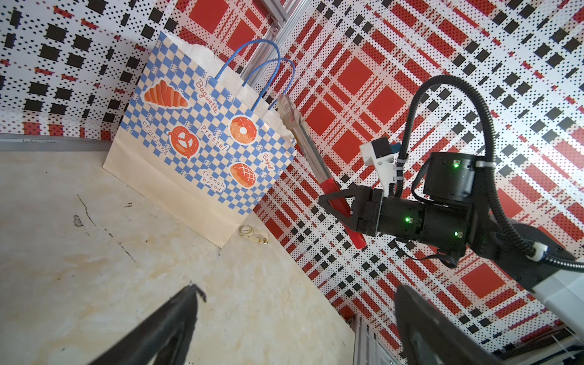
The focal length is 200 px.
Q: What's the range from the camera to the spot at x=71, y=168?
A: 361 mm
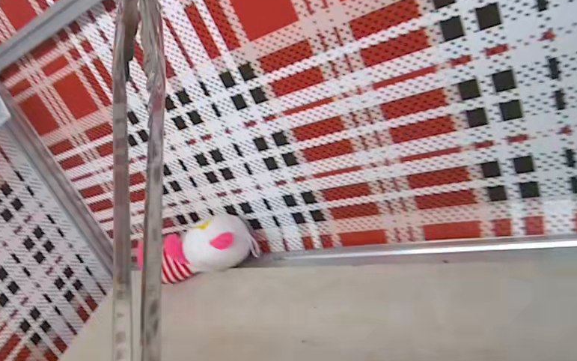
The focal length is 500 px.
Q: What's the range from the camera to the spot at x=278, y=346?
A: 655 mm
